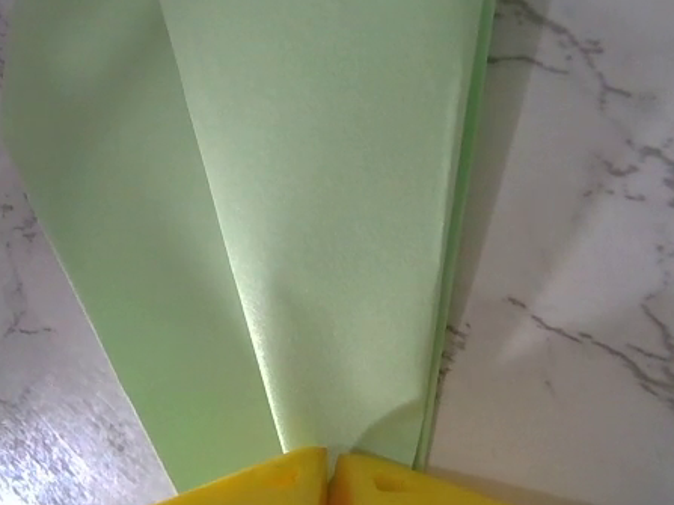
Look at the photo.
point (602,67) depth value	6.7 cm.
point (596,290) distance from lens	7.1 cm.
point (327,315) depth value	9.1 cm.
